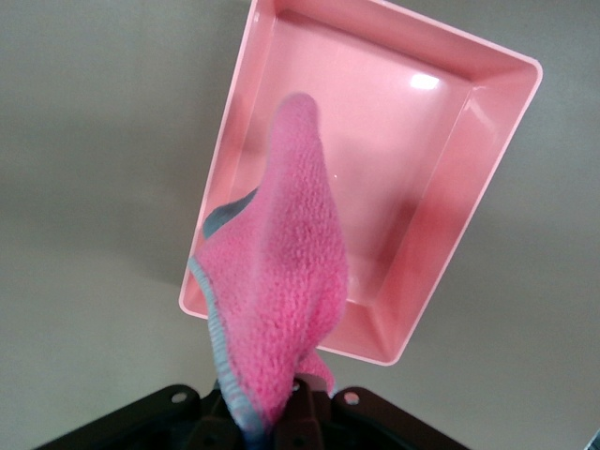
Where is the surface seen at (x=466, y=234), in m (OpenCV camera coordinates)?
(0.203, 0.010, 0.447)

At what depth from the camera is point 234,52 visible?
1.237 feet

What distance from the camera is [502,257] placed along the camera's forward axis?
0.459 meters

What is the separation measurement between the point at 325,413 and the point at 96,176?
413 mm

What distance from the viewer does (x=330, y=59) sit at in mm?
378

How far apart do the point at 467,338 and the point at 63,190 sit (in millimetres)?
554

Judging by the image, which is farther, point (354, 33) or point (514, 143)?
point (514, 143)

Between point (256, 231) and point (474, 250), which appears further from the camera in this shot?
point (474, 250)

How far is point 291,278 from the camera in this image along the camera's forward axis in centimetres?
13.8

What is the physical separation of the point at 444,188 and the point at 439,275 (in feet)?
0.315

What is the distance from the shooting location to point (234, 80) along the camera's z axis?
29.1 centimetres

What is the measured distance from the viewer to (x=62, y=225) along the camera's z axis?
44.0cm

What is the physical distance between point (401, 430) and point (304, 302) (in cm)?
5.5

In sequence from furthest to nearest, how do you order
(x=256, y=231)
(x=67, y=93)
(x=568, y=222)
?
(x=568, y=222) > (x=67, y=93) > (x=256, y=231)

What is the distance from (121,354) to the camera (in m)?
0.506

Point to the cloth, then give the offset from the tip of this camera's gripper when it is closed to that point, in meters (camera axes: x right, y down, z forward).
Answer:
(281,300), offset (0.003, -0.033, -0.031)

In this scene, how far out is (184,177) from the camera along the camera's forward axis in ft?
1.383

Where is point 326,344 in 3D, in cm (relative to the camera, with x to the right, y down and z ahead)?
(2.6, 12.6, 38.7)
